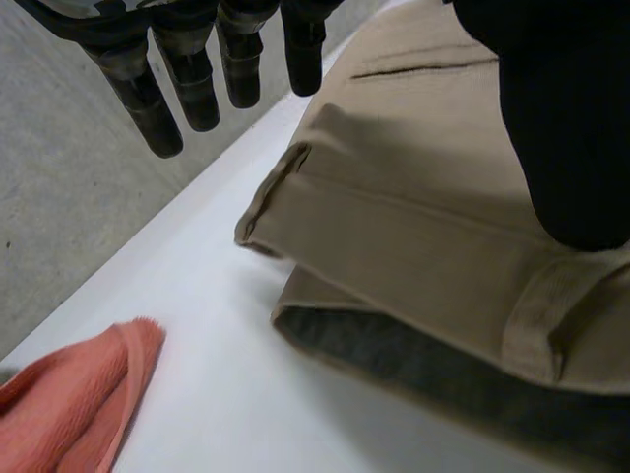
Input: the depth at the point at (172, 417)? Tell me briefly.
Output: The range from the camera to the point at (172, 417) is 195 millimetres.
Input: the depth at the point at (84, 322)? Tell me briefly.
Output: The range from the camera to the point at (84, 322) is 400 millimetres.
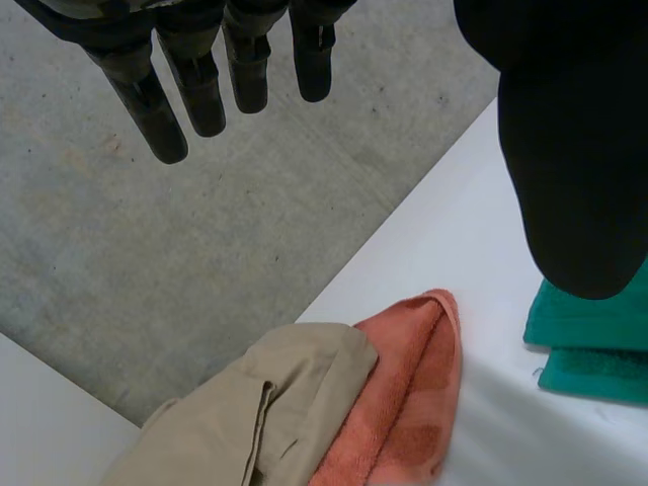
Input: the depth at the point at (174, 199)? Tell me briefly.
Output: The range from the camera to the point at (174, 199) is 638 millimetres.
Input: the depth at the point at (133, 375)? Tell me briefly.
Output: The range from the camera to the point at (133, 375) is 649 millimetres.
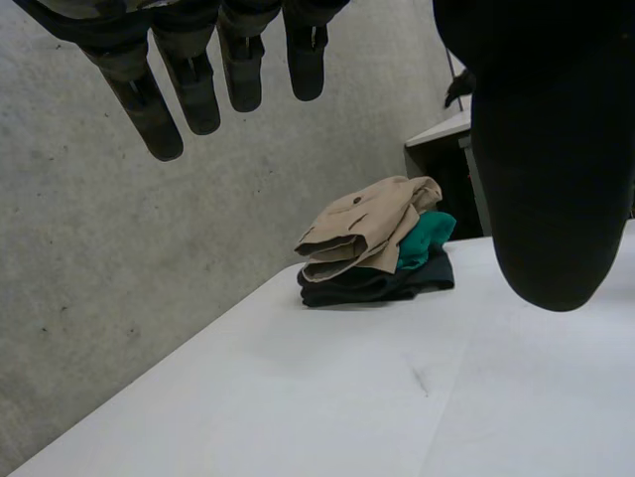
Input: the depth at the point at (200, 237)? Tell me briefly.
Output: The range from the camera to the point at (200, 237) is 827 millimetres.
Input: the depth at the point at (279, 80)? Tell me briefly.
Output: The range from the camera to the point at (279, 80) is 1102 millimetres.
